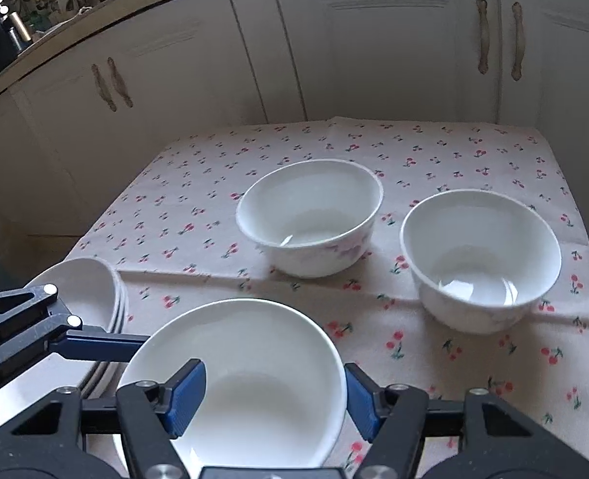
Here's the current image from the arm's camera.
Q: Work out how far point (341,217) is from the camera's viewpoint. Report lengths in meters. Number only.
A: 0.314
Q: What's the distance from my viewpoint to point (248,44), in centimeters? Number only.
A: 63.1
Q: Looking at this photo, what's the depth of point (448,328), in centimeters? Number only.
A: 22.4
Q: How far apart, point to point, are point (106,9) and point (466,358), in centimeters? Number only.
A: 84.8
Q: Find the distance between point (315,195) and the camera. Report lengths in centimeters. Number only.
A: 32.0
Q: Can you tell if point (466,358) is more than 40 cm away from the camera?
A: No
